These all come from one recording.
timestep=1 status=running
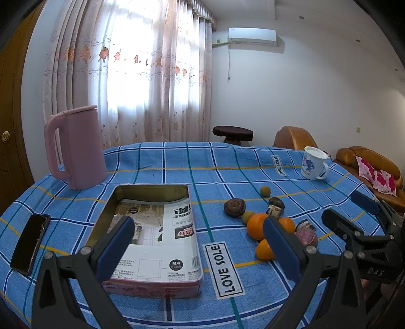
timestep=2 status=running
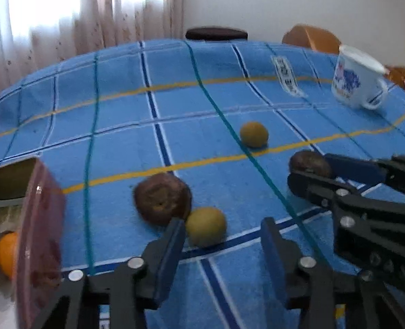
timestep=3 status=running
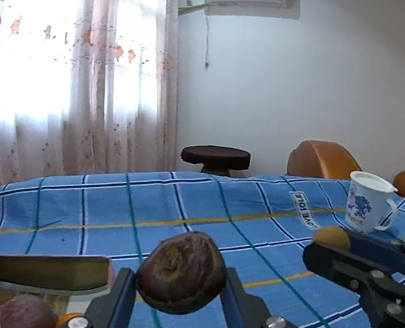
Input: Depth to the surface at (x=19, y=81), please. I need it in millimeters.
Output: 896
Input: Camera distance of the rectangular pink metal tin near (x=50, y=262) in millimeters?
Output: 197
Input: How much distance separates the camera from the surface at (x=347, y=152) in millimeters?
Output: 1440
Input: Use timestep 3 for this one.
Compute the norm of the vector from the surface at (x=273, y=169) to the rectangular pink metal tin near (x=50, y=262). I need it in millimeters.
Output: 2496
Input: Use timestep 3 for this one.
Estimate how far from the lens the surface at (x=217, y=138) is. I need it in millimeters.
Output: 2632
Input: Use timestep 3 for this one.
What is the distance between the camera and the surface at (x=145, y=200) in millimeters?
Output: 399
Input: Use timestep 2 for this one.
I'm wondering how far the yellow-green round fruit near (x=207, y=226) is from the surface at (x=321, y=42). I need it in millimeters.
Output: 1384
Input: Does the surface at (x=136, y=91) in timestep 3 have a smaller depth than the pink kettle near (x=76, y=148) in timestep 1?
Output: no
